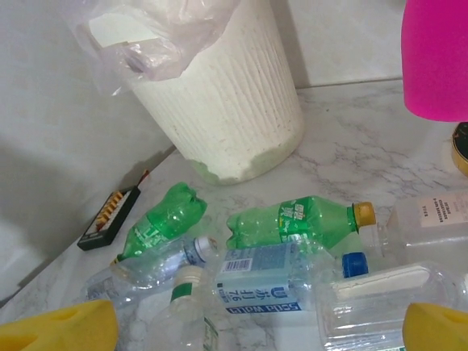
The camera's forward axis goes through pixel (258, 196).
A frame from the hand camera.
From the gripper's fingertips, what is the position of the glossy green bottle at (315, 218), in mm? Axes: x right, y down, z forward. [57, -14, 225]
